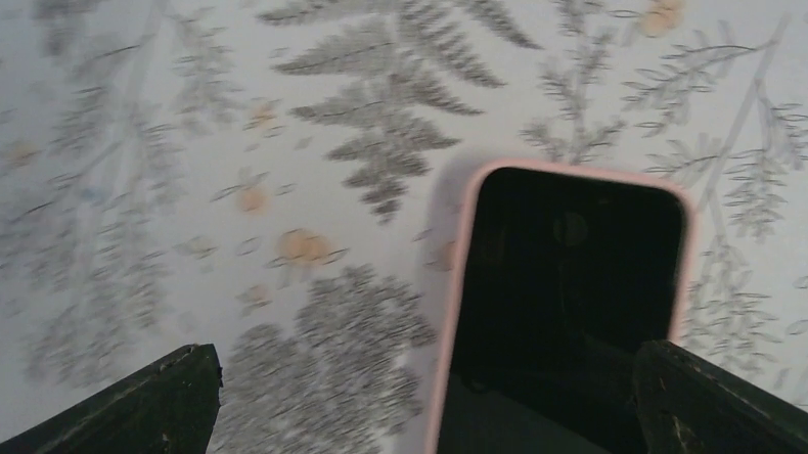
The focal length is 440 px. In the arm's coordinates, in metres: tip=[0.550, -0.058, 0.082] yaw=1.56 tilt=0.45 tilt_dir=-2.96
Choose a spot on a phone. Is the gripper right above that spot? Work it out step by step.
Phone: at (569, 290)
Going straight down, the gripper lands at: (441, 303)
Offset right in the image ~ 0.043 m
Offset up in the image ~ 0.005 m
Image right, in the arm's axes = (cos(yaw), sin(yaw)) = (cos(1.56), sin(1.56)) = (0.011, 1.000)
Image up, in the arm's axes = (-sin(yaw), cos(yaw)) = (-1.000, 0.011)
Move = offset right * image right + offset up * image up = 0.043 * (0.011, 1.000) + 0.005 * (-1.000, 0.011) = (-0.005, 0.043) m
Goal = tip + move = (0.550, -0.058) + (-0.005, 0.043) = (0.545, -0.015) m
Length of the move = sqrt((-0.005)**2 + 0.043**2) = 0.043 m
Lined up (within 0.02 m)? 0.043 >= 0.02, so no
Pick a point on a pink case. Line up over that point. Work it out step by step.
Pink case: at (596, 173)
Going straight down, the gripper lands at: (441, 303)
Offset right in the image ~ 0.053 m
Offset up in the image ~ 0.046 m
Image right, in the arm's axes = (cos(yaw), sin(yaw)) = (cos(1.56), sin(1.56)) = (0.011, 1.000)
Image up, in the arm's axes = (-sin(yaw), cos(yaw)) = (-1.000, 0.011)
Move = offset right * image right + offset up * image up = 0.053 * (0.011, 1.000) + 0.046 * (-1.000, 0.011) = (-0.045, 0.054) m
Goal = tip + move = (0.550, -0.058) + (-0.045, 0.054) = (0.505, -0.004) m
Length of the move = sqrt((-0.045)**2 + 0.054**2) = 0.070 m
Already lined up (within 0.02 m)? 0.070 >= 0.02, so no
